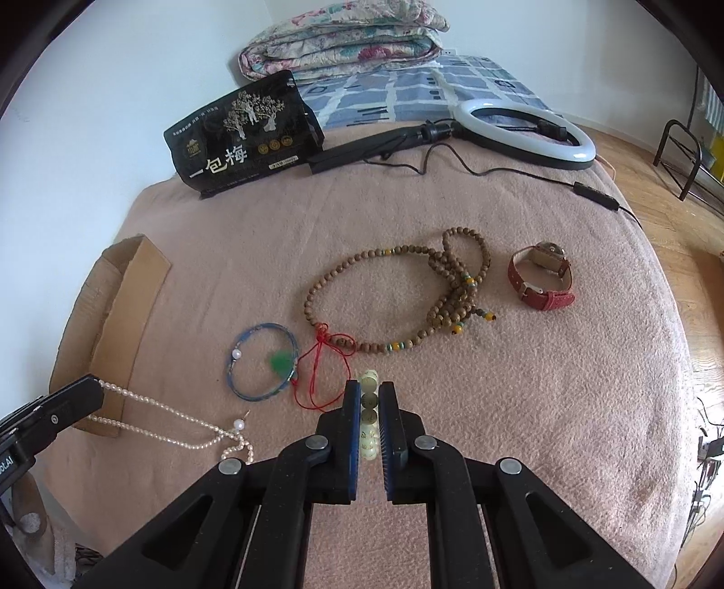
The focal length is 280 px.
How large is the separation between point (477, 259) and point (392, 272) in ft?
0.255

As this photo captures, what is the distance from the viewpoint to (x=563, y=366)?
0.169 m

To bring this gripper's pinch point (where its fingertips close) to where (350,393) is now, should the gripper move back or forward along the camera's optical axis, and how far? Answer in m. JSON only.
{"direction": "back", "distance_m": 0.020}

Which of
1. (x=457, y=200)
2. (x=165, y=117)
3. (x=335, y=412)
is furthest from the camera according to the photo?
(x=165, y=117)

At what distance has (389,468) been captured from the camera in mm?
73

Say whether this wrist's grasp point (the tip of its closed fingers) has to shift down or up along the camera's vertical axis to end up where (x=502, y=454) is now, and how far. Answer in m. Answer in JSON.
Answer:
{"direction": "down", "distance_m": 0.057}

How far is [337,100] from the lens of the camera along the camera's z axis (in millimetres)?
558

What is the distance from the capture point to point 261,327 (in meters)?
0.237

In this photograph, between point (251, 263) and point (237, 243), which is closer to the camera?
point (251, 263)

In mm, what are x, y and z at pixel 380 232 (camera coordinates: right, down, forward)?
(16, -81, 267)

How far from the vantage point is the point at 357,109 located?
497 mm

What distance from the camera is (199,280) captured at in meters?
0.290

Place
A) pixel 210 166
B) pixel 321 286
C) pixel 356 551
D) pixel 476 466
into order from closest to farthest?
pixel 476 466 < pixel 356 551 < pixel 321 286 < pixel 210 166

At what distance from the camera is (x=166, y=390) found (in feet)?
0.734

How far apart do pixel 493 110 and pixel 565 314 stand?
1.461 feet

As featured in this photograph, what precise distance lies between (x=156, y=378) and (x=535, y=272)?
0.391 metres

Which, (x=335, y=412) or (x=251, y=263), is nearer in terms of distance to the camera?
(x=335, y=412)

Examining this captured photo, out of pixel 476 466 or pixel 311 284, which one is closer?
pixel 476 466

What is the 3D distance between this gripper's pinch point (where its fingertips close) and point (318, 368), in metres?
0.087

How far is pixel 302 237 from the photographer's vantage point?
28.4 centimetres

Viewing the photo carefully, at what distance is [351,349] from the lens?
21.0cm

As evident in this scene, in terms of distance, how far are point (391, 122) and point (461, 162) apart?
0.182 metres

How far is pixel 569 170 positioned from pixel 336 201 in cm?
33.3

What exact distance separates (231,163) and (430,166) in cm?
29.8

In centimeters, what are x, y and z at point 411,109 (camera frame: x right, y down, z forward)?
(9.5, -41.6, 44.9)

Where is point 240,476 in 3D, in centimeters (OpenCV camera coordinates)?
(-3.4, 4.4, 6.1)

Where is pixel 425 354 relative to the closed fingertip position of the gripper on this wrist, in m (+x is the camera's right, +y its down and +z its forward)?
(0.043, -0.008, 0.068)
